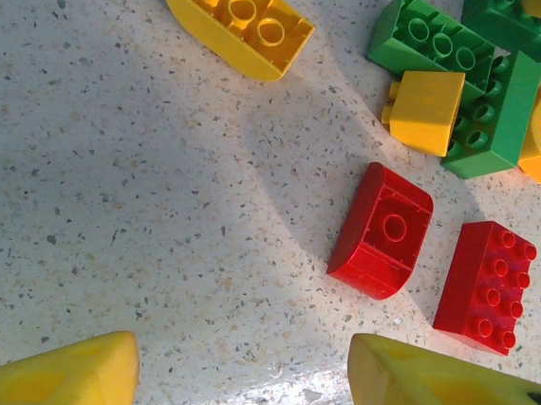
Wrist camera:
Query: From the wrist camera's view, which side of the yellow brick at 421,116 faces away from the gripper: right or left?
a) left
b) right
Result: b
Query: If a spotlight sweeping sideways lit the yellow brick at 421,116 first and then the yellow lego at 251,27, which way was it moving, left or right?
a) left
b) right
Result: a
